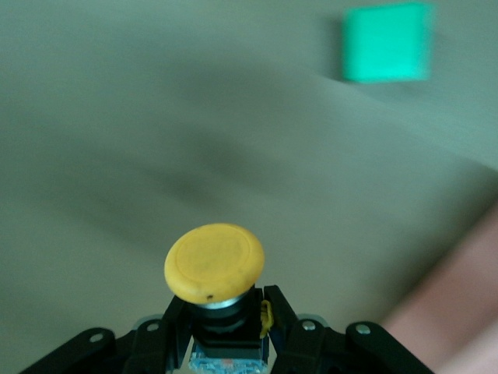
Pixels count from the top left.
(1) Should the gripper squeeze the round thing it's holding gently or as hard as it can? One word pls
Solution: Gently
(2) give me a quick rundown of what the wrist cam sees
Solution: A black gripper at the bottom of the view is at a round yellow disc-topped object. A bright green block sits on a plain greyish surface toward the top right, and something blurry and pinkish is at the lower right edge.
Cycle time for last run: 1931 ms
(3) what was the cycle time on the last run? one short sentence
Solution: The last run's cycle time was 1931 ms.
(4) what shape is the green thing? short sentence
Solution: It looks like a square-ish block.
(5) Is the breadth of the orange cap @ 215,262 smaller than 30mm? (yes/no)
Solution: No.
